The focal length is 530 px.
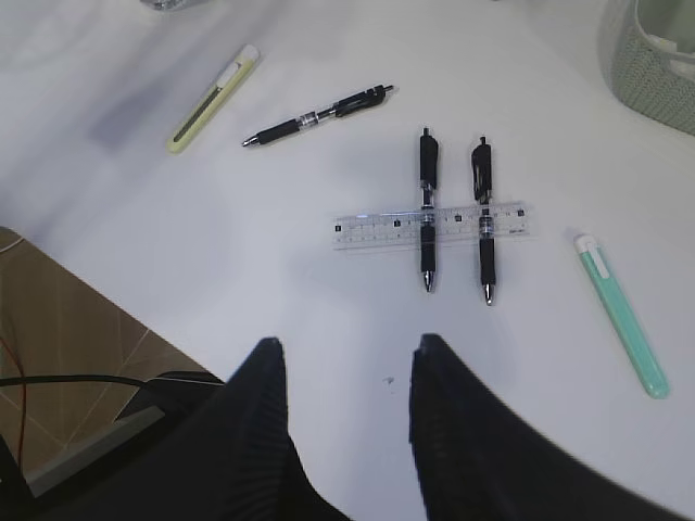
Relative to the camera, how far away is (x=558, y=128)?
46.7 cm

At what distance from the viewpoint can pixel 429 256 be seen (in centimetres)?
43.3

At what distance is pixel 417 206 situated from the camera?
1.507 feet

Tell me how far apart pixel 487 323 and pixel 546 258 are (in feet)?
0.24

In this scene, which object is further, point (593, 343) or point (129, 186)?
point (129, 186)

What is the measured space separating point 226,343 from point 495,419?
38.2cm

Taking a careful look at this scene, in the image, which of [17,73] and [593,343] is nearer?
[593,343]

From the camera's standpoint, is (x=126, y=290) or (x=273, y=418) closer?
(x=273, y=418)

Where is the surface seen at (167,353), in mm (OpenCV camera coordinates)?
(-398, 249, 1175)

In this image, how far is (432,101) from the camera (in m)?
0.49

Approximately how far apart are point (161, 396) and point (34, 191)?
25.60 inches

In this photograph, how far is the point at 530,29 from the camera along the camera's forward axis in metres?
0.50

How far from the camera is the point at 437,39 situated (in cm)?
51.1

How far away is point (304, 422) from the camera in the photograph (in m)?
0.41

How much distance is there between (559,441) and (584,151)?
237 mm

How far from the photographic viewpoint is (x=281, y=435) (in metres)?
0.11

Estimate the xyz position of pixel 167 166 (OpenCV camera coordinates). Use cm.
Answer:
(-16.9, -6.8, 50.0)

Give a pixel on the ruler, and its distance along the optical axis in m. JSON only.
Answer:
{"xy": [455, 225], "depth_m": 0.441}
